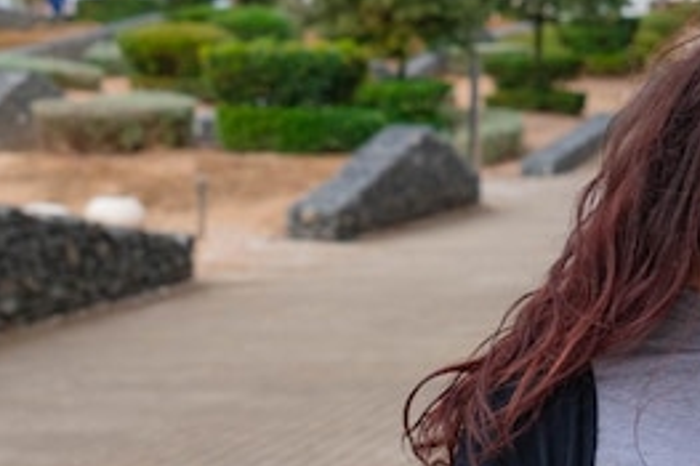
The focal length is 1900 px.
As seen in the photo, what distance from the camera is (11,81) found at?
27.6 metres

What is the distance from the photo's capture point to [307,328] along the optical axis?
1330 cm

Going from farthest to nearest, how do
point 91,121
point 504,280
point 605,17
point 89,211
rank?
point 605,17, point 91,121, point 89,211, point 504,280

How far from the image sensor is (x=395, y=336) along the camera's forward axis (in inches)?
504

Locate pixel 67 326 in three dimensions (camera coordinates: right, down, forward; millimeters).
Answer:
(-2059, 677, 13947)

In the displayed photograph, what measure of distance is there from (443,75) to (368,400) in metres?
27.8

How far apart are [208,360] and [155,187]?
11165 mm

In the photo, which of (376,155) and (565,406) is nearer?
(565,406)

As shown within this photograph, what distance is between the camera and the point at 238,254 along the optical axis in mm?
18758

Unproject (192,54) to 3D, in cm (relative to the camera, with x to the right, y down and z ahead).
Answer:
(-268, -304, 3231)

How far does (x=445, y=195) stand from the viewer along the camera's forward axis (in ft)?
73.0

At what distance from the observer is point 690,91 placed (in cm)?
182

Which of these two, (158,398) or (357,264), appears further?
(357,264)

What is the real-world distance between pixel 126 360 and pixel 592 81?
90.1 ft

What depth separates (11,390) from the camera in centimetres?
1095

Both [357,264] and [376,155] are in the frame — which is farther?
[376,155]

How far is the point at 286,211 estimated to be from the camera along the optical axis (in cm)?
2120

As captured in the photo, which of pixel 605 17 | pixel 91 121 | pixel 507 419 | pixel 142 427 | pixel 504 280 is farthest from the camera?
pixel 605 17

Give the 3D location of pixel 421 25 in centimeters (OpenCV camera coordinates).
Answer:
(109, -316, 2873)

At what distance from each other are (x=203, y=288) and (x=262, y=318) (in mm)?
2207

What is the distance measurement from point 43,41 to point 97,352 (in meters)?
28.5

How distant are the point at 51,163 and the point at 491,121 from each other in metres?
8.07

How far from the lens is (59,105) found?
25668 mm
